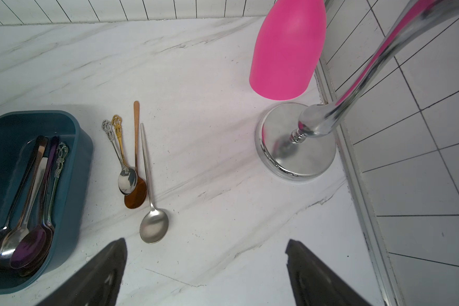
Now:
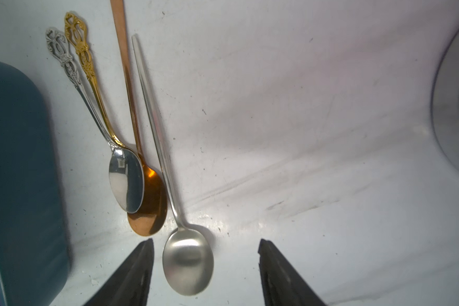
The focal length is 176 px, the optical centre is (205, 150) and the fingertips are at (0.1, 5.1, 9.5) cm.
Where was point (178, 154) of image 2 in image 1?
[155, 170]
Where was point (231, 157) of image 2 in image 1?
[180, 171]
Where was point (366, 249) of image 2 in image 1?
[248, 215]
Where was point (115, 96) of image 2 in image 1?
[128, 145]
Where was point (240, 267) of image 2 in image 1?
[184, 233]
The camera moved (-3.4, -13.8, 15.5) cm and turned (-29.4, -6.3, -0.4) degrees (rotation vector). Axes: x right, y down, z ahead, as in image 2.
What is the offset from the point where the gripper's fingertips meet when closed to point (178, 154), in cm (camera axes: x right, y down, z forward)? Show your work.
Match in image 1: (155, 170)
Lens distortion: small
With the camera's turn undone = (155, 170) rotated by (29.4, 6.3, 0.4) degrees = (173, 76)
Shift in y = 76 − 154 = -78 px
Pixels from centre = 76 − 150 = -74 px
Depth = (focal length × move down − pixels from centre × move ahead) ÷ shift = (176 × (-13.8) − (-74) × 15.5) ÷ (-78) = (-2428.8 − (-1147)) ÷ (-78) = -1281.8 ÷ (-78) = 16.4 cm
Right of the camera = (x − centre x) × depth ÷ focal length = (178 − 205) × 16.4 ÷ 176 = -2.5 cm
Down from the camera = (y − centre y) × depth ÷ focal length = (154 − 150) × 16.4 ÷ 176 = 0.4 cm
Offset = (right, down, depth) − fingertips = (-2.5, 0.4, 16.4) − (0.1, 5.1, 9.5) = (-2.6, -4.7, 6.9) cm
Would closing now pinch that exact spot? no
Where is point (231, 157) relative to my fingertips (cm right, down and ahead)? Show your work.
Match in image 1: (180, 171)
Lens distortion: small
With the camera's turn undone = (180, 171) rotated by (29.4, 6.3, 0.4) degrees = (199, 77)
Shift in y = 77 − 157 = -80 px
Pixels from centre = 77 − 150 = -73 px
Depth = (focal length × move down − pixels from centre × move ahead) ÷ shift = (176 × (-13.8) − (-73) × 15.5) ÷ (-80) = (-2428.8 − (-1131.5)) ÷ (-80) = -1297.3 ÷ (-80) = 16.2 cm
Right of the camera = (x − centre x) × depth ÷ focal length = (231 − 205) × 16.2 ÷ 176 = 2.4 cm
Down from the camera = (y − centre y) × depth ÷ focal length = (157 − 150) × 16.2 ÷ 176 = 0.6 cm
Offset = (right, down, depth) − fingertips = (2.4, 0.6, 16.2) − (0.1, 5.1, 9.5) = (2.3, -4.5, 6.7) cm
Would closing now pinch that exact spot? no
